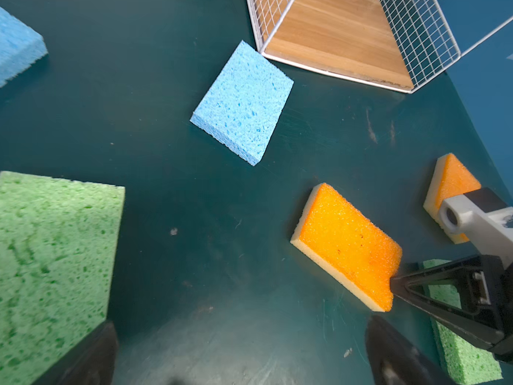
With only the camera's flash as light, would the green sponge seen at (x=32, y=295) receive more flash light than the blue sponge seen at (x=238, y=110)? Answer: yes
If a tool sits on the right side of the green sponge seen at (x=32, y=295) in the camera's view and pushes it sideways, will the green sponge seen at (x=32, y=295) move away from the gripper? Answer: yes
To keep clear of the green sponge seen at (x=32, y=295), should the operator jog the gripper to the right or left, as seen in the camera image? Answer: right
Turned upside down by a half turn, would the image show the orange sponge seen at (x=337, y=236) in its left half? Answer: yes
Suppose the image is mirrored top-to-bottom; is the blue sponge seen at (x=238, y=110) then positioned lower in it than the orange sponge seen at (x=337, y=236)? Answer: yes
